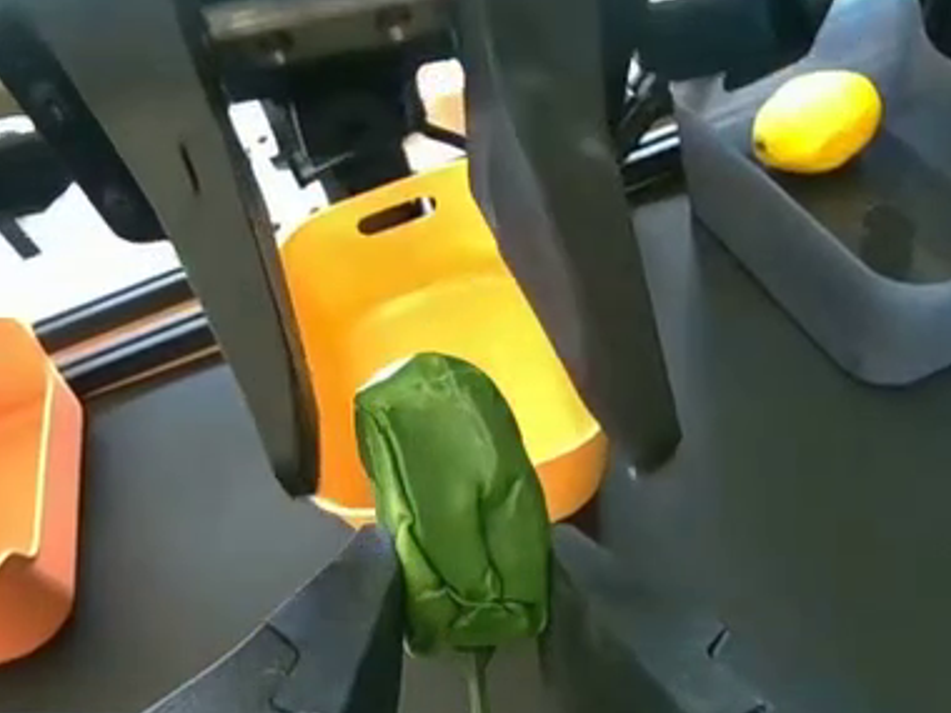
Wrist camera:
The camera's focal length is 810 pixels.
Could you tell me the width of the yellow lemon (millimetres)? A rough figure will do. 63
